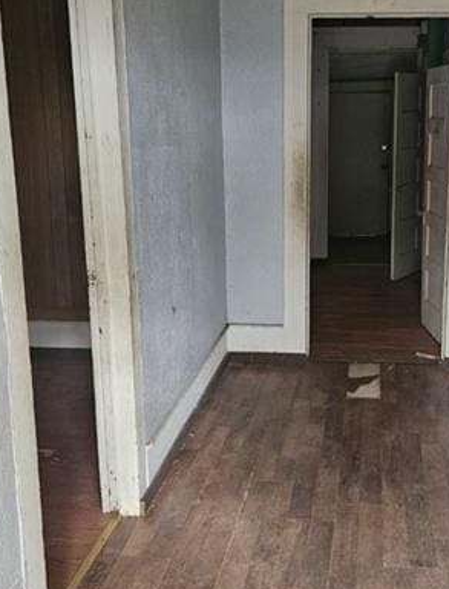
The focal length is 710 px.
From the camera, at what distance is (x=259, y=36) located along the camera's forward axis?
4.01 metres

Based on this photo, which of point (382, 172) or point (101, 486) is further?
point (382, 172)

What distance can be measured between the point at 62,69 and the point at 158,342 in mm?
1937

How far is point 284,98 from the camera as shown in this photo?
4049 mm

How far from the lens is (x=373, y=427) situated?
134 inches

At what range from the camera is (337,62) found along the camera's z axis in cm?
801

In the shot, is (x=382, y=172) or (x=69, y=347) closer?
(x=69, y=347)

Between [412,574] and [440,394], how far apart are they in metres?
1.60

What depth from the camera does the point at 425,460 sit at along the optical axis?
3.06 m

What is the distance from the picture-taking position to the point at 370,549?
2.45m

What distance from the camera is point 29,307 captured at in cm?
459

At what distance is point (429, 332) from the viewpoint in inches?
185

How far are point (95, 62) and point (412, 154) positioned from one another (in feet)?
14.0

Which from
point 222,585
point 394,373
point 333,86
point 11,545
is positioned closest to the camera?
point 11,545

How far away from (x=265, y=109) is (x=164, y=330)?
1660mm

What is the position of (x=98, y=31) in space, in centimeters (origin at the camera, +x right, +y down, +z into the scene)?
(-42, -88, 242)

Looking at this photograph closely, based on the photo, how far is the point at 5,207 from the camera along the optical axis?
1709 mm

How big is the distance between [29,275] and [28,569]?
279cm

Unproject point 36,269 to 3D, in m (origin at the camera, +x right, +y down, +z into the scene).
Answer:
(-1.13, -0.16, 4.47)

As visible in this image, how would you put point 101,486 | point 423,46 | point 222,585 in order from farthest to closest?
point 423,46
point 101,486
point 222,585

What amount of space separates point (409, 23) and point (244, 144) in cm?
390

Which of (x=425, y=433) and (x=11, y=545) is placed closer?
(x=11, y=545)

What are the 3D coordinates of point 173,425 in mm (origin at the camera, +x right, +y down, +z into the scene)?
(-216, 580, 3240)
